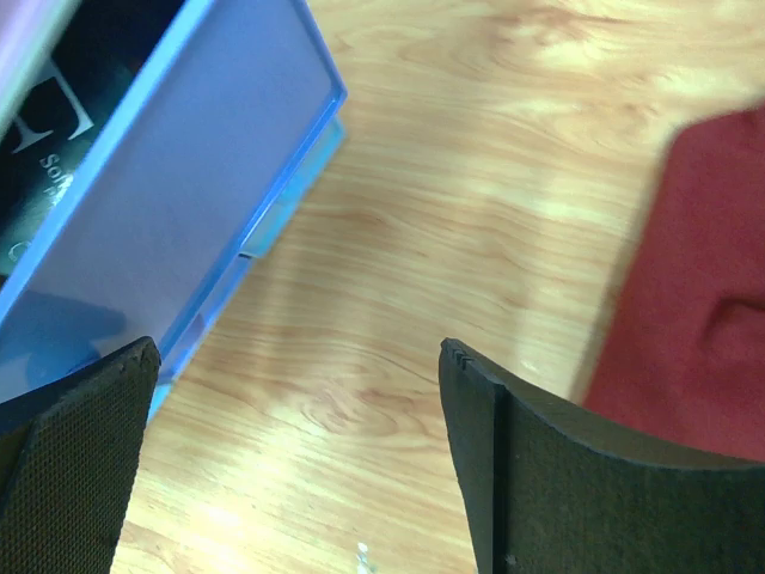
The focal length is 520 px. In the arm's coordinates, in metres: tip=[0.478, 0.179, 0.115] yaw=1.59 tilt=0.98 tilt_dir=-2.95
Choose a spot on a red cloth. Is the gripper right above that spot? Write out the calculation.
Red cloth: at (713, 376)
Where the gripper would land: (360, 344)
Error right in the picture ~ 0.132 m
Error up in the picture ~ -0.011 m
Picture right, in the arm's axes = (cos(yaw), sin(yaw)) = (cos(1.59), sin(1.59)) = (-0.019, 1.000)
Picture up, in the arm's axes = (-sin(yaw), cos(yaw)) = (-1.000, -0.019)
Move = error right * picture right + error up * picture up = 0.132 * (-0.019, 1.000) + (-0.011) * (-1.000, -0.019) = (0.008, 0.132) m
Goal = tip + move = (0.478, 0.179) + (0.008, 0.132) = (0.486, 0.311) m
Length of the move = sqrt(0.008**2 + 0.132**2) = 0.132 m
Lined up (within 0.02 m)? 0.132 >= 0.02, so no
